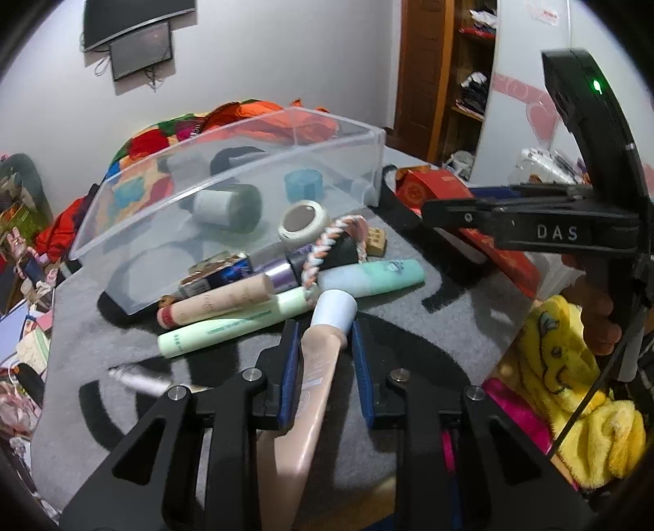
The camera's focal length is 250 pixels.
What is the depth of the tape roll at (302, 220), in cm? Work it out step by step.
True size ≈ 3.8 cm
Edges: (278, 233), (327, 213)
Size in the image = √((327 − 278)² + (233 − 213)²) = 53 px
Depth = focal length × true size / size in the image = 250 × 3.8 / 53 = 17.9 cm
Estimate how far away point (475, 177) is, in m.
1.176
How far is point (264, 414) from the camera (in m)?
0.062
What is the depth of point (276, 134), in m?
0.291
